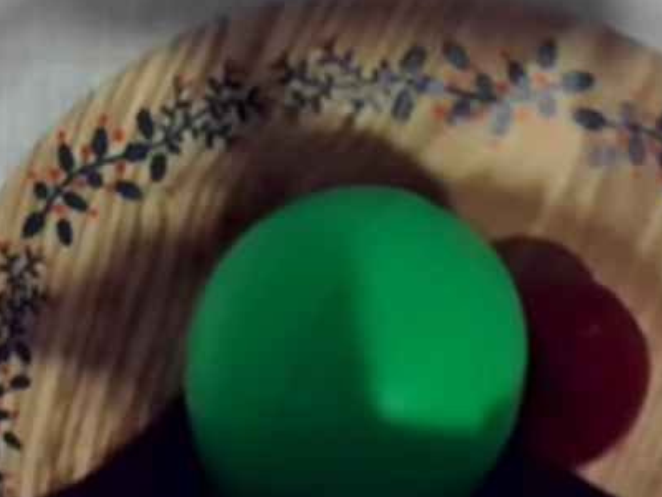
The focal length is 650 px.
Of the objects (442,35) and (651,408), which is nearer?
(442,35)

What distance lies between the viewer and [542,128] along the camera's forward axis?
0.500 ft

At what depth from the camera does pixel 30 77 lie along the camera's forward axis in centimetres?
16.6

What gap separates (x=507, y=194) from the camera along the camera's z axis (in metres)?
0.16

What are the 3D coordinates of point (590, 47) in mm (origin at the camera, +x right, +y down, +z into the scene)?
(64, -50, 145)

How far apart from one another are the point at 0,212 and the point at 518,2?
0.15 m

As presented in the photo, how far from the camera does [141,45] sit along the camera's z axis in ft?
0.53

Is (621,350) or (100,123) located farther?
(100,123)

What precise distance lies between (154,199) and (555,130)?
0.10 m

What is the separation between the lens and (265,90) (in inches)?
6.11

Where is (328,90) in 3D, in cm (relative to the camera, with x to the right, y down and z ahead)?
(-0.1, -3.9, 15.4)

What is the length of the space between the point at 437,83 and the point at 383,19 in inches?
0.81

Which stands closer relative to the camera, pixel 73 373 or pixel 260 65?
pixel 260 65

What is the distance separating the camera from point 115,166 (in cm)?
16.2

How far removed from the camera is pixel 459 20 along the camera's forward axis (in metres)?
0.15

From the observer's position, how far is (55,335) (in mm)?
175

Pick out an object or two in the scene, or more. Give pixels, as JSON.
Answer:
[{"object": "pear", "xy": [353, 380]}]

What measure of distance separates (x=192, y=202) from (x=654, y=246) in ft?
0.40
